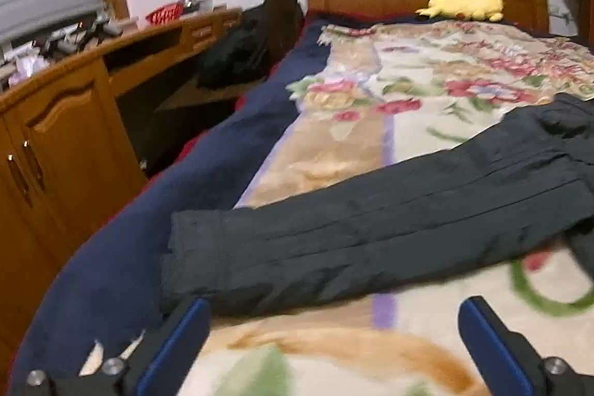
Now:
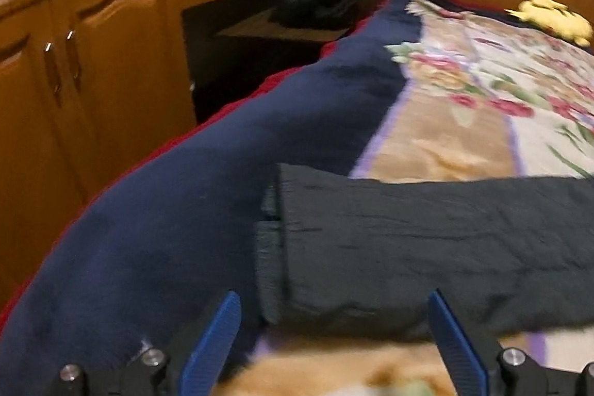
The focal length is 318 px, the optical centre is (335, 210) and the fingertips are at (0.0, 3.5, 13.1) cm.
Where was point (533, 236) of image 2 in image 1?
[380, 213]
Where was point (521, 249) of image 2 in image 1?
[359, 227]
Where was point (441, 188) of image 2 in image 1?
[301, 198]
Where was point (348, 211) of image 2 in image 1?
[217, 233]
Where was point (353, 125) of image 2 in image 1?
[241, 168]
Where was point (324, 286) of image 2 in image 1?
[194, 283]
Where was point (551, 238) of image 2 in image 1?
[399, 210]
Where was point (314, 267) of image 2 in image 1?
[190, 276]
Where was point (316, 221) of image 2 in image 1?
[193, 246]
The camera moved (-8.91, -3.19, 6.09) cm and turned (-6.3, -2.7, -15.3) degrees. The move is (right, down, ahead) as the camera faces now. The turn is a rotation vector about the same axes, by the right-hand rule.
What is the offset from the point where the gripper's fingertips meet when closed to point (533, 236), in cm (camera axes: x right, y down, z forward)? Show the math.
Same point in image 1: (380, 213)
Lens distortion: too large to triangulate
Depth by eye ≈ 19.1 cm
Right of the camera ≈ 13.8 cm
Down from the camera ≈ 1.8 cm
From the fingertips = (right, down, depth) - fingertips = (13.8, 1.8, 19.1) - (0.0, 3.5, 13.1) = (13.8, -1.7, 6.0) cm
Would the fingertips close on that exact spot? no
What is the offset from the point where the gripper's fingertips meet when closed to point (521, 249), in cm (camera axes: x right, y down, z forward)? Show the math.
Same point in image 1: (359, 227)
Lens distortion: too large to triangulate
Depth by eye ≈ 18.0 cm
Right of the camera ≈ 12.0 cm
Down from the camera ≈ 2.5 cm
From the fingertips = (right, down, depth) - fingertips = (12.0, 2.5, 18.0) - (0.0, 3.5, 13.1) = (12.0, -1.0, 4.9) cm
Would the fingertips close on that exact spot? no
